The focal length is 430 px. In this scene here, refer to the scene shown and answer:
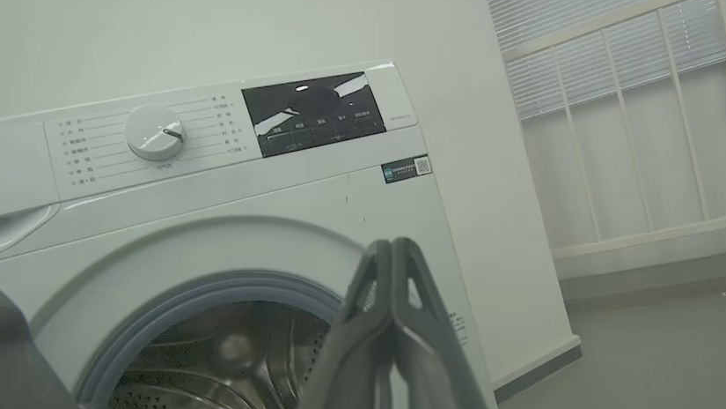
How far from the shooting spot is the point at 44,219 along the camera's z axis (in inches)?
16.94

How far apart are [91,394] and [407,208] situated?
383 millimetres

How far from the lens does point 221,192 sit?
0.476 m

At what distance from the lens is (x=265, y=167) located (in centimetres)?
49.2

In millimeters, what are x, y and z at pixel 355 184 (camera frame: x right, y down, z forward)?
(-8, -23, 513)

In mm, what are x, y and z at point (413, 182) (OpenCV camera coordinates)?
(62, -27, 532)

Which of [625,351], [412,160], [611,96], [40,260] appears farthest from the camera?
[611,96]

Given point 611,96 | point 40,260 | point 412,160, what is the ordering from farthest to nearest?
point 611,96, point 412,160, point 40,260

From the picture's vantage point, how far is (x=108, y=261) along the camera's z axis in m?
0.453

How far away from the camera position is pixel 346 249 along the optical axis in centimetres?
51.7

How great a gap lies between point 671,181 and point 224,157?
1.690 meters

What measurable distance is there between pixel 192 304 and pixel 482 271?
0.930 metres

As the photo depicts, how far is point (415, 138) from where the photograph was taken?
544mm

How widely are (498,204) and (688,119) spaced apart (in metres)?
0.857

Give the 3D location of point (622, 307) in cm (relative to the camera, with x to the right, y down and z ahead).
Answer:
(97.6, 38.7, 151.1)

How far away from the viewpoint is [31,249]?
42.4cm

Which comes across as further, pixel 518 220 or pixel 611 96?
pixel 611 96

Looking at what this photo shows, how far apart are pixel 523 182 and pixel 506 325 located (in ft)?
1.424

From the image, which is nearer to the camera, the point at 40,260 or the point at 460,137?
the point at 40,260

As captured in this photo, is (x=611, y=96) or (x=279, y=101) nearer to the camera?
(x=279, y=101)

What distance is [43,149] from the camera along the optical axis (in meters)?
0.443

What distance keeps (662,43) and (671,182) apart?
516 mm

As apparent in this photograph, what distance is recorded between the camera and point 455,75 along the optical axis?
1199 millimetres
